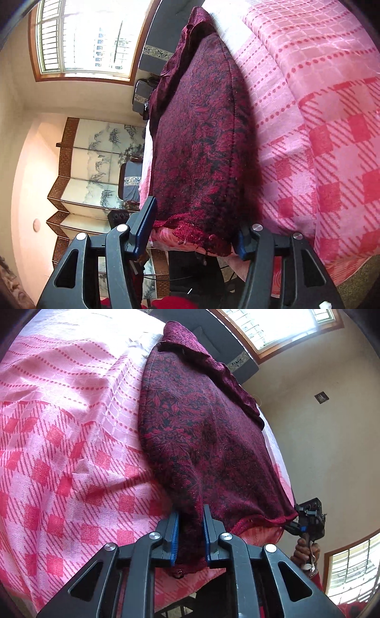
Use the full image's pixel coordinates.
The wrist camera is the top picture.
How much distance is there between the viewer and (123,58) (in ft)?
4.824

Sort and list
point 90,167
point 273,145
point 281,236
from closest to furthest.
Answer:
1. point 281,236
2. point 273,145
3. point 90,167

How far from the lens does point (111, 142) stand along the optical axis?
2075 mm

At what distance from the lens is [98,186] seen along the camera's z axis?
1900 mm

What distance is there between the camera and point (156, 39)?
1.002 meters

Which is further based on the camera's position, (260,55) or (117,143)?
(117,143)

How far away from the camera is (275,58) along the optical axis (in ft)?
0.207

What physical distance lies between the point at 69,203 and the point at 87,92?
1604 mm

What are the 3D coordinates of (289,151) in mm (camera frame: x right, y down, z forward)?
(63, -6, 76)

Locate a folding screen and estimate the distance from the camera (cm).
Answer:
[95,161], 194.8 cm

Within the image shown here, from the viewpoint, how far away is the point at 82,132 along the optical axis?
1.876 m

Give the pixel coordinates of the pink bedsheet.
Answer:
(321, 119)

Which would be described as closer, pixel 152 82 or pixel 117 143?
pixel 152 82

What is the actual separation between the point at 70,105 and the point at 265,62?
2668 mm

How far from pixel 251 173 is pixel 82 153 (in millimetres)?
2466

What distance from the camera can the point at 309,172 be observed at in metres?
0.061

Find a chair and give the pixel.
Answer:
(130, 181)

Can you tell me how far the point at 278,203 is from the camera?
7.7 centimetres

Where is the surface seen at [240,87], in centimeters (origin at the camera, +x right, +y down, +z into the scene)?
(4.6, -6.7, 11.5)

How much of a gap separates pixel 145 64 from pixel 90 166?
5.493 ft
